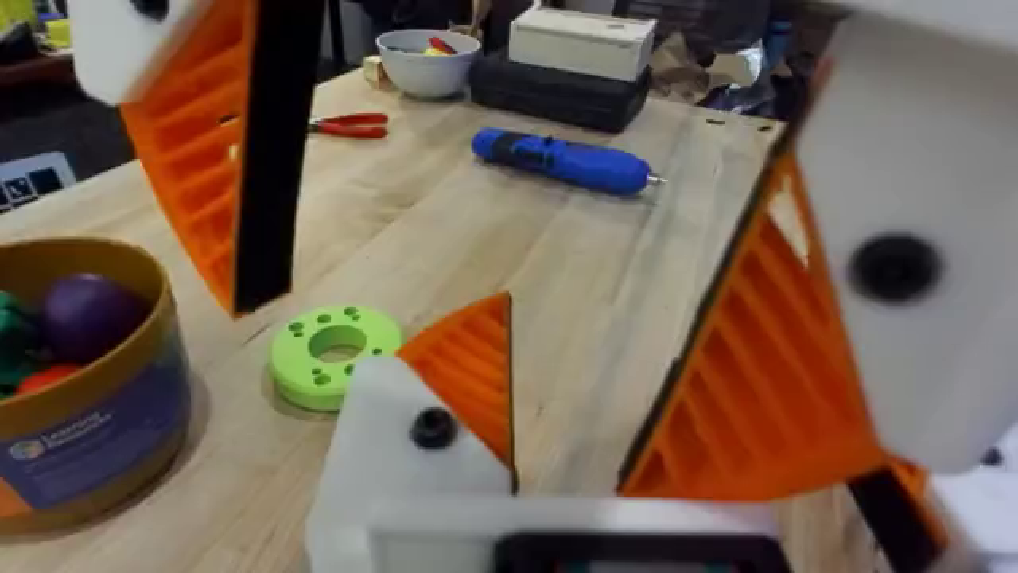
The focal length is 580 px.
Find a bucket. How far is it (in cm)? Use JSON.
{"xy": [80, 400], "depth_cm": 25.2}
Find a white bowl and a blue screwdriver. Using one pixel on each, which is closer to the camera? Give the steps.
White bowl: at (427, 62), depth ≈ 80.1 cm
Blue screwdriver: at (557, 159), depth ≈ 63.4 cm
Compare the depths: 63.4 < 80.1
Closer: blue screwdriver
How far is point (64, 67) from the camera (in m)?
1.287
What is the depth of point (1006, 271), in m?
0.085
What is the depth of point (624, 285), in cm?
49.5
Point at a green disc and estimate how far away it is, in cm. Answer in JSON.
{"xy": [336, 354], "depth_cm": 40.4}
